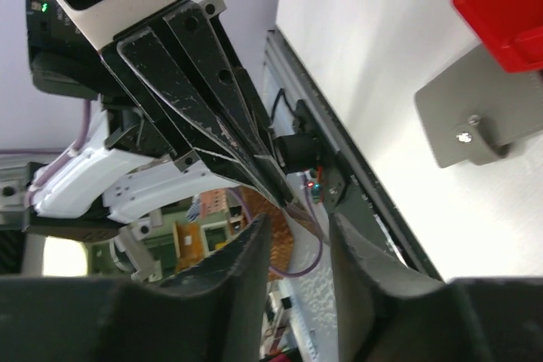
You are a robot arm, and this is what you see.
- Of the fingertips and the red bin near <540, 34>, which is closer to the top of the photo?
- The red bin near <540, 34>
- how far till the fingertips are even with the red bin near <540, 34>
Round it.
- About 9 centimetres
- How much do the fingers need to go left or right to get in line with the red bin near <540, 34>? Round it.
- 13 centimetres to the right
